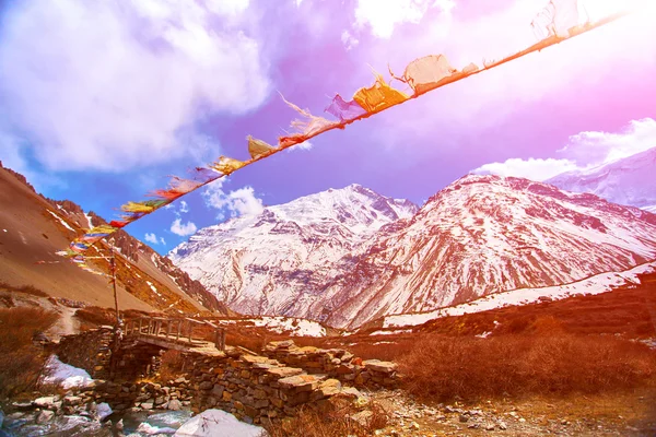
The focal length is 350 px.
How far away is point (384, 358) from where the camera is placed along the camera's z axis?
16078 mm

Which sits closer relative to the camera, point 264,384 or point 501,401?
point 501,401

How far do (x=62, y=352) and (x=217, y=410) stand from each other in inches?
727

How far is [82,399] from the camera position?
58.0 feet

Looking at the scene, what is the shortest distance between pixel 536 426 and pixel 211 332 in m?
33.8

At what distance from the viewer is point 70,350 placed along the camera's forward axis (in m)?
22.9

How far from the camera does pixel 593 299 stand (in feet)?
114

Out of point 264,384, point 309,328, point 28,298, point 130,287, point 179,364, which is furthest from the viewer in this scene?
point 130,287

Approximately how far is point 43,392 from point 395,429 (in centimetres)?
1826

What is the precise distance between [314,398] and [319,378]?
8.14 ft

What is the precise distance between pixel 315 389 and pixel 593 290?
171 feet

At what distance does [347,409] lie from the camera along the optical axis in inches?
304

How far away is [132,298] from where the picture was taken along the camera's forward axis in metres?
64.2

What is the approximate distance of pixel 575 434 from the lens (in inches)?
228

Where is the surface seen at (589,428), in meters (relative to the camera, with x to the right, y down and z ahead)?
(4.42, 3.55, 5.92)

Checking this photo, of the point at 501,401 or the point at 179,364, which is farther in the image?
the point at 179,364

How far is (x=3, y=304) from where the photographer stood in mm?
27016

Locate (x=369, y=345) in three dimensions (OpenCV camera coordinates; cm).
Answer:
(312, 969, 2669)

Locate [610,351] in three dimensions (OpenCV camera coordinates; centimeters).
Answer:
(783, 368, 972)

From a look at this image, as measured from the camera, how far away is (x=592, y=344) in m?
10.4

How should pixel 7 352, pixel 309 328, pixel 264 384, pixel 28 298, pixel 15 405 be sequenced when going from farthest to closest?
pixel 309 328
pixel 28 298
pixel 7 352
pixel 15 405
pixel 264 384

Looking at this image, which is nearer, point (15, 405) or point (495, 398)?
point (495, 398)

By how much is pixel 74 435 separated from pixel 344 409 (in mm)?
12887
